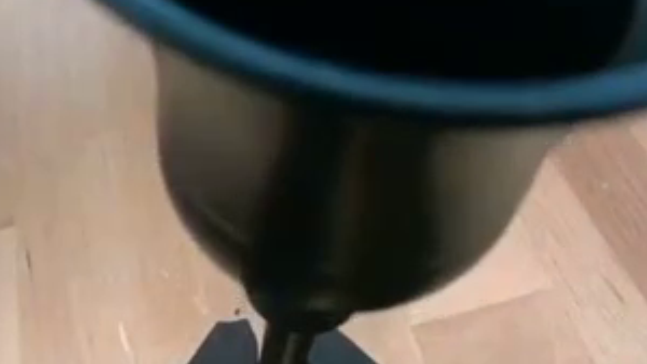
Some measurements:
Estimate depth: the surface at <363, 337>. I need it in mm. Approx. 231 mm
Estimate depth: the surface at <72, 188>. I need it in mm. Approx. 280 mm
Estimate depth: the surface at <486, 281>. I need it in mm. Approx. 237 mm
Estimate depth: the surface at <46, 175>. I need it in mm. Approx. 285 mm
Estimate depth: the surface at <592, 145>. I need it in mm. Approx. 261 mm
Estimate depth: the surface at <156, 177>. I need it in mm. Approx. 278 mm
